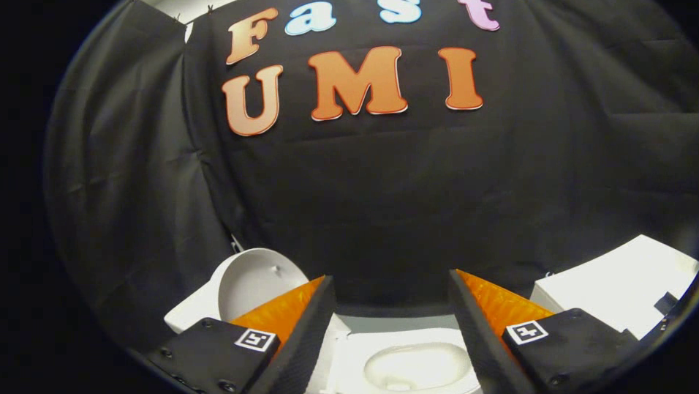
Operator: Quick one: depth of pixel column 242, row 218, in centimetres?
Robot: ~123.4 centimetres
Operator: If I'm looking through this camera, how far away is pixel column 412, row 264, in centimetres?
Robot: ~110.1 centimetres
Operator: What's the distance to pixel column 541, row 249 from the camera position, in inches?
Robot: ~35.5 inches
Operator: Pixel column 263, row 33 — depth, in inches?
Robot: ~35.8 inches
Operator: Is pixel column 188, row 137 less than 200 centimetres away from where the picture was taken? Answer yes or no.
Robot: yes
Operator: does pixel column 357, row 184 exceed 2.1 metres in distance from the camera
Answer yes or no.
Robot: no
